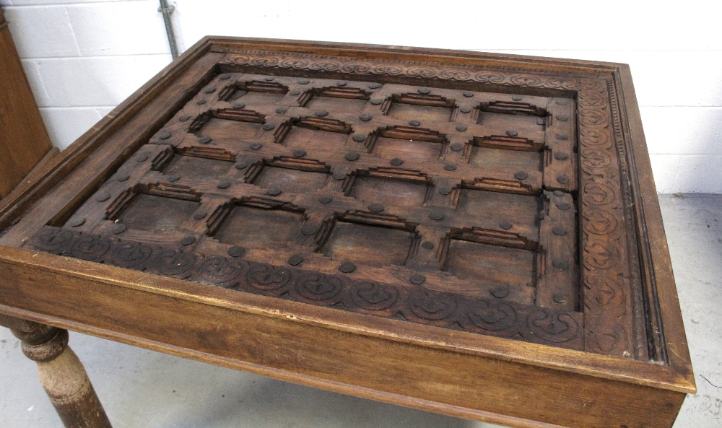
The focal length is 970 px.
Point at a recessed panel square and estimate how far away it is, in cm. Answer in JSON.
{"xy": [490, 264], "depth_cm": 158.1}
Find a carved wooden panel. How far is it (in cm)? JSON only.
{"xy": [361, 202], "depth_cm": 170.2}
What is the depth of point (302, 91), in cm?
207.3
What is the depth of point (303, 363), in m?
1.490
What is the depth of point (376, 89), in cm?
207.5
